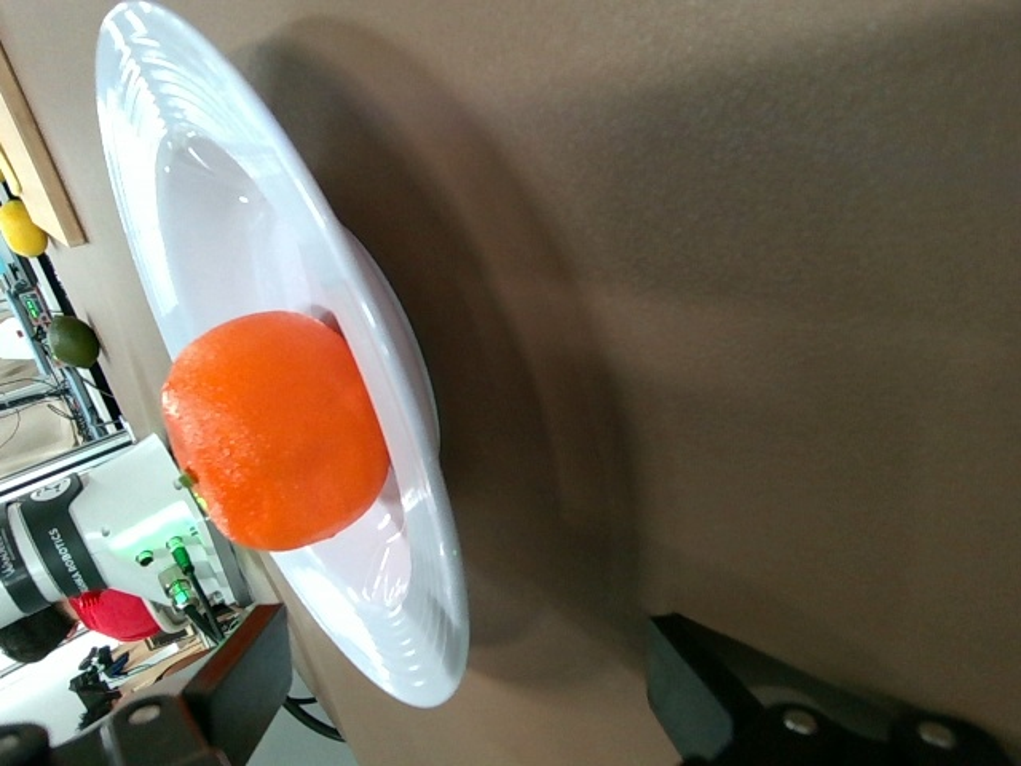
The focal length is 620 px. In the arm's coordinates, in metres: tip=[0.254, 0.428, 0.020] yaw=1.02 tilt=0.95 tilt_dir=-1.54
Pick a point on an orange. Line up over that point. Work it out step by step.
Orange: at (275, 430)
Spot straight below the gripper: (473, 610)
Gap right in the picture ≈ -0.059 m
Gap up in the picture ≈ 0.037 m
Picture right, in the arm's axes = (cos(yaw), sin(yaw)) = (cos(1.02), sin(1.02)) = (0.523, 0.852)
Picture up, in the arm's axes = (-sin(yaw), cos(yaw)) = (-0.852, 0.523)
Move = gap right × picture right + gap up × picture up = -0.059 × (0.523, 0.852) + 0.037 × (-0.852, 0.523) = (-0.062, -0.031) m
New position = tip + move = (0.254, 0.428) + (-0.062, -0.031) = (0.192, 0.397) m
Distance to move = √((-0.062)² + (-0.031)²) = 0.069 m
Lined up before moving (within 0.02 m)? 0.069 ≥ 0.02, so no
